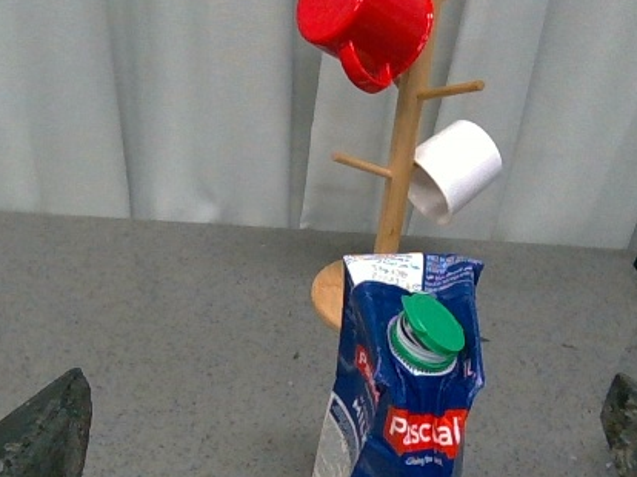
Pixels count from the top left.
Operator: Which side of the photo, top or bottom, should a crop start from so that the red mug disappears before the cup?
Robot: top
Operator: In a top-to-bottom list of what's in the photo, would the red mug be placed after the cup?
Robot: no
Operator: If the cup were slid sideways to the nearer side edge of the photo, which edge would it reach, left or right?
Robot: right
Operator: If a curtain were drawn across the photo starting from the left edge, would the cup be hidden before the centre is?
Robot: no
